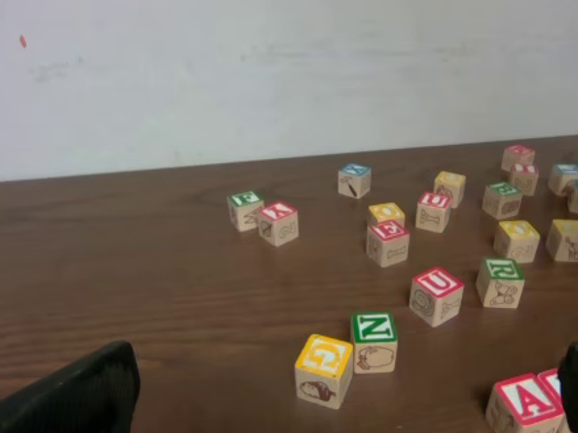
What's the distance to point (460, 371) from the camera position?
About 28.6 centimetres from the camera.
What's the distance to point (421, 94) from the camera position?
About 60.6 centimetres from the camera.
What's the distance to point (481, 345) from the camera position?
About 30.5 centimetres from the camera.
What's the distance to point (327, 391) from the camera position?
About 26.5 centimetres from the camera.
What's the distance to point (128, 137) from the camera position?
About 59.5 centimetres from the camera.
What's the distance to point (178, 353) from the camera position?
About 32.4 centimetres from the camera.
